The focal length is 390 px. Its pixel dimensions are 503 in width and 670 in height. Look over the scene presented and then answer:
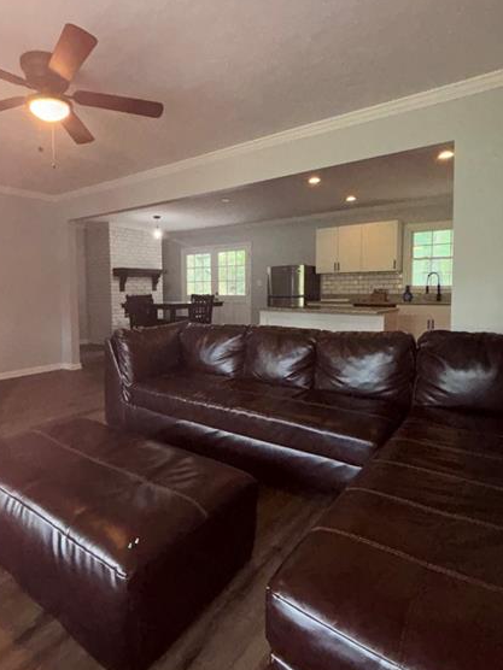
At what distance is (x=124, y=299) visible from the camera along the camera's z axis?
7183mm

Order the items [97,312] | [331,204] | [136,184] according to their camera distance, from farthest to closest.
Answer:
[97,312] → [331,204] → [136,184]

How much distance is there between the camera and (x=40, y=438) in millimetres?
1802

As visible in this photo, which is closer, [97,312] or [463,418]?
[463,418]

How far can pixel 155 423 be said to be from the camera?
2700mm

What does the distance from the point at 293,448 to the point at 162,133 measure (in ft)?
8.74

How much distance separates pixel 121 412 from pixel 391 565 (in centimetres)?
232

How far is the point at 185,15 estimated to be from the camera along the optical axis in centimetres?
171

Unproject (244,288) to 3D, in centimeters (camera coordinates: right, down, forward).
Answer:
(-19, -100, 805)

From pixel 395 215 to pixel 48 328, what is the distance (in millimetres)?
5517

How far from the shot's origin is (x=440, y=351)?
2.37 metres

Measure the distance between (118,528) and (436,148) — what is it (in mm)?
3068

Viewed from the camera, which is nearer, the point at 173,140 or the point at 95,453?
the point at 95,453

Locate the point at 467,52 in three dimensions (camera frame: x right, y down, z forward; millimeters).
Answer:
(1202, -1600, 2215)

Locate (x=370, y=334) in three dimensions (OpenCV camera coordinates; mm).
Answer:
(779, -15, 2673)

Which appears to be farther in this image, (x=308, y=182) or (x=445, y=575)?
(x=308, y=182)

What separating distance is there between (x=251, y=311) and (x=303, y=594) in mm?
7161

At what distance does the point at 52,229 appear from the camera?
5.11 meters

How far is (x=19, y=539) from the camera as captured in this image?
1.36 m

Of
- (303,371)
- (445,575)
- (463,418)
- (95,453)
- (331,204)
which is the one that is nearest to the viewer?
(445,575)

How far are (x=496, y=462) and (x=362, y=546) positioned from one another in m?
0.85

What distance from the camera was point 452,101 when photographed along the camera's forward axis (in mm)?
2654

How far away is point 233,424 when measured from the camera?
2.37 meters
